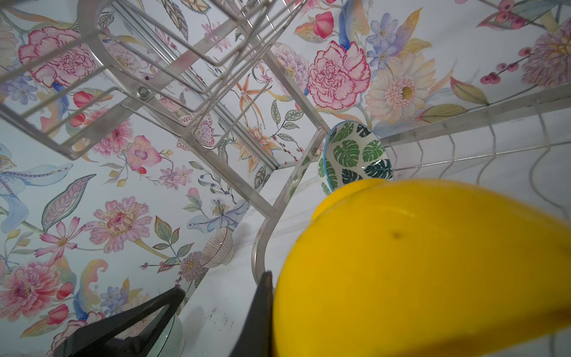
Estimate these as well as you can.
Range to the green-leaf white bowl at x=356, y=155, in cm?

approximately 30.4cm

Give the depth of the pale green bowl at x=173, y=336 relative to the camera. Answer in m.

approximately 0.434m

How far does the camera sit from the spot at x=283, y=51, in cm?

approximately 45.7cm

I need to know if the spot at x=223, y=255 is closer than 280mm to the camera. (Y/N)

N

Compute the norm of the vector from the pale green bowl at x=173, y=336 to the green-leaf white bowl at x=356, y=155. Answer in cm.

approximately 51.7cm

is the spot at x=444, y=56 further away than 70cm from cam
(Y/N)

N

